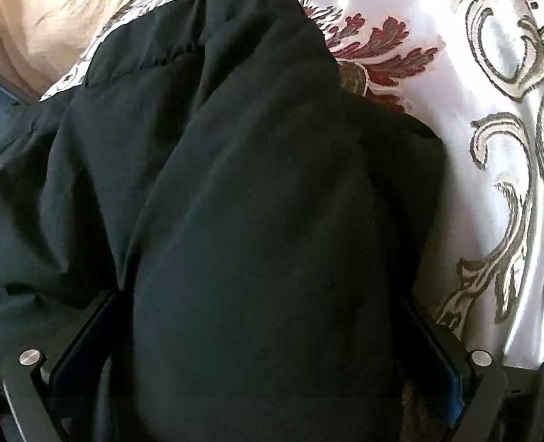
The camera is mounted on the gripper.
> Please tell me the depth of the point at (381, 175) as seen from the camera.
(A) 4.1 in
(B) 2.3 in
A
> what is distance of the point at (139, 353) to the camera
(A) 3.3 in
(B) 1.6 in
(C) 0.7 in
A
> The point at (278, 118) is how far from the camera?
(A) 3.5 in
(B) 0.9 in
(C) 1.8 in
(D) 0.5 in
A
> Kindly provide the distance between the point at (278, 118) and the point at (440, 311).
(A) 3.2 in
(B) 5.8 in
A
> please estimate depth for the point at (255, 108)
(A) 9.3 in
(B) 3.6 in
(C) 15.0 in
(D) 5.8 in
B
> Straight-line distance, the point at (255, 108) to the point at (257, 226)?
(A) 0.3 in
(B) 0.2 in
(C) 0.7 in
(D) 1.5 in
D
> Would you say the point at (316, 174) lies more than 2 in from where the camera is?
(A) Yes
(B) No
A
